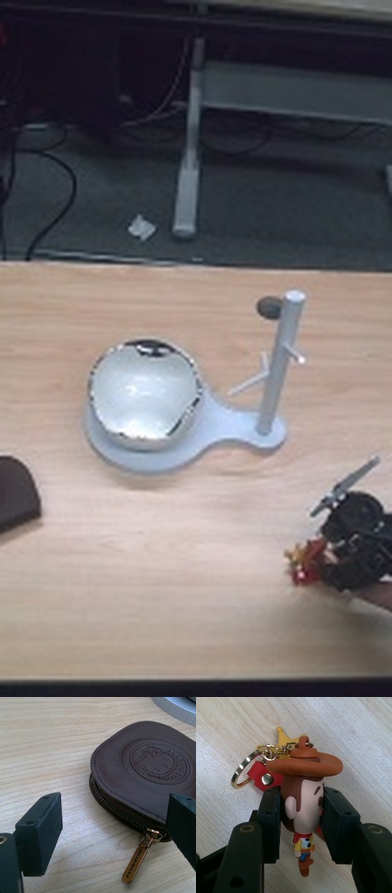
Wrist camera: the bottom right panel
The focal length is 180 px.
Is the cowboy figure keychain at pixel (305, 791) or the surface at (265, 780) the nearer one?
cowboy figure keychain at pixel (305, 791)

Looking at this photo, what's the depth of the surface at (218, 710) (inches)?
4.6

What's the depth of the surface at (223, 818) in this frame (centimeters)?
12.2

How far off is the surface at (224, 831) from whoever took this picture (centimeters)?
12.3

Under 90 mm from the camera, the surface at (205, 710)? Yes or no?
No

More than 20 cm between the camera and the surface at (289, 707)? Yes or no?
No

